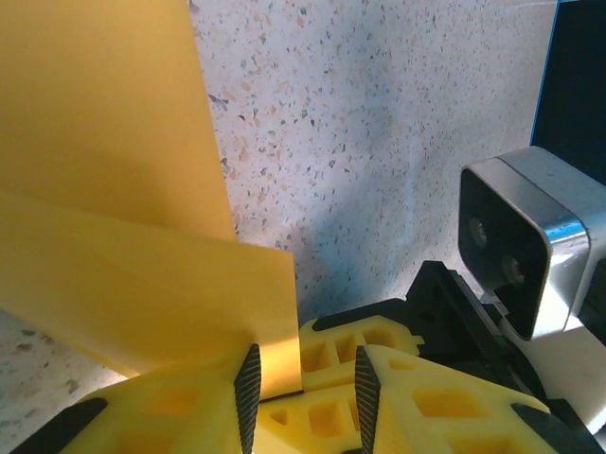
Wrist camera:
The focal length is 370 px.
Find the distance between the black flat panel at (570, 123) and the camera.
53.3 cm
